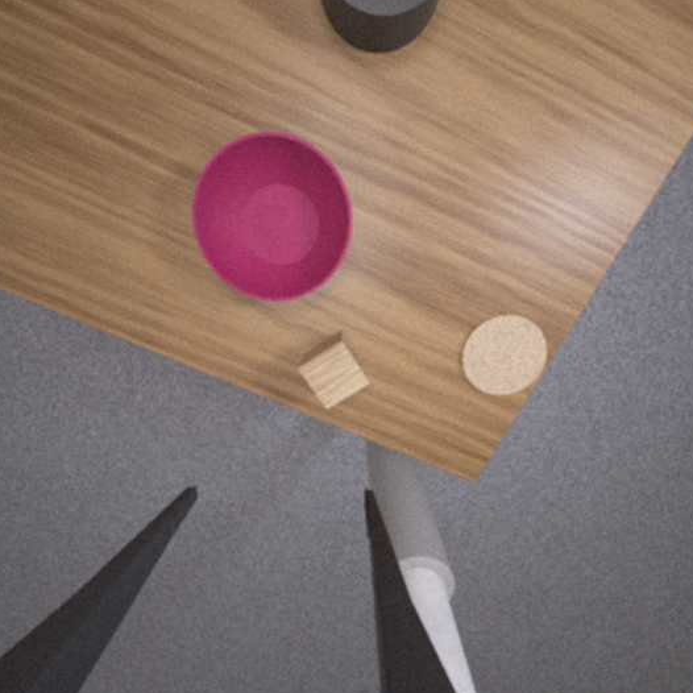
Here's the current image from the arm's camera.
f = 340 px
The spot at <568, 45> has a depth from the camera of 290 millimetres.
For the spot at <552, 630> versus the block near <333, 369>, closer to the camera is the block near <333, 369>.
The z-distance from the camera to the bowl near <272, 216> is 320 millimetres.
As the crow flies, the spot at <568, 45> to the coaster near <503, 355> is 275 millimetres.
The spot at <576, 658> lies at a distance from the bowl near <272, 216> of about 2125 millimetres.
